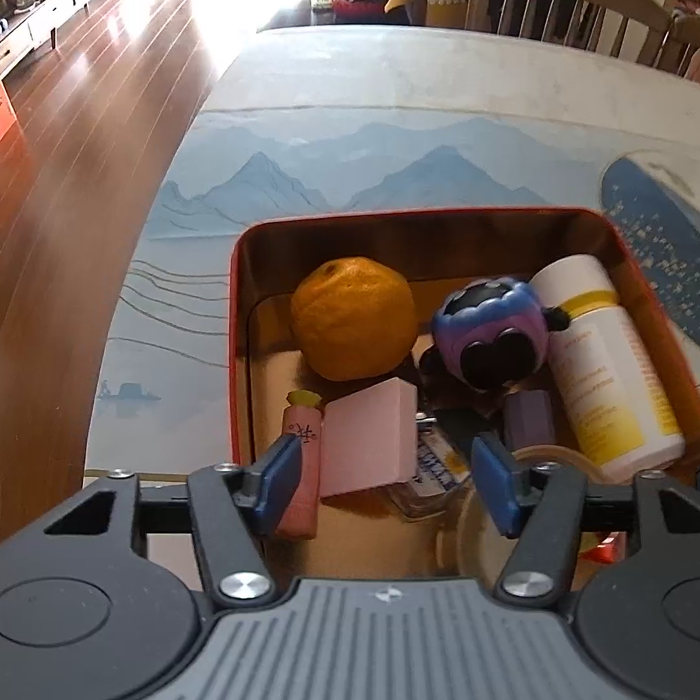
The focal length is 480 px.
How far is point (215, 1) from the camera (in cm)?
238.4
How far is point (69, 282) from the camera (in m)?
1.156
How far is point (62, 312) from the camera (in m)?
1.098
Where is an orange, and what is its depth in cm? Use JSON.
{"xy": [354, 325], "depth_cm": 18.6}
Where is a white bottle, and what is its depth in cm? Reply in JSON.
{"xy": [616, 400], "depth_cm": 18.1}
